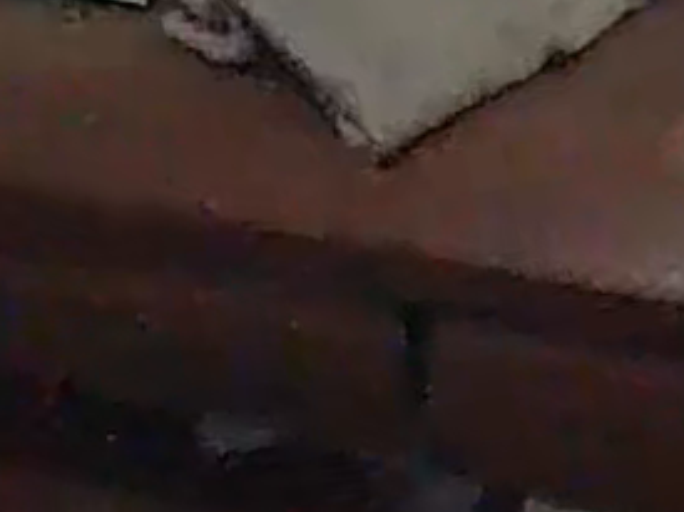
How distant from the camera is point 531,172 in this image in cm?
43.0

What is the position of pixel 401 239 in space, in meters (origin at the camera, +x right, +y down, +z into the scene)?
(0.016, -0.005, 0.425)

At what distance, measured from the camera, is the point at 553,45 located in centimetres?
44.2

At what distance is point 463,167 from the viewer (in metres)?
0.43

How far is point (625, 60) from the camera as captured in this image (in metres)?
0.45

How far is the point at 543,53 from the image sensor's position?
44.2 centimetres

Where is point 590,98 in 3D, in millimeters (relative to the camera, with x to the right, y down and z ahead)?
(72, -45, 442)

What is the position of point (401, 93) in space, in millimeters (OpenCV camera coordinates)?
(16, -45, 427)

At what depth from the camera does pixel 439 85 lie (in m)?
0.43

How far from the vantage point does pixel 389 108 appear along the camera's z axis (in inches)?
16.75

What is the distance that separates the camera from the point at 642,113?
443 millimetres

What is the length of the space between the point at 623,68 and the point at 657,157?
30mm

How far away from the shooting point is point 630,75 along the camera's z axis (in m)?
0.45
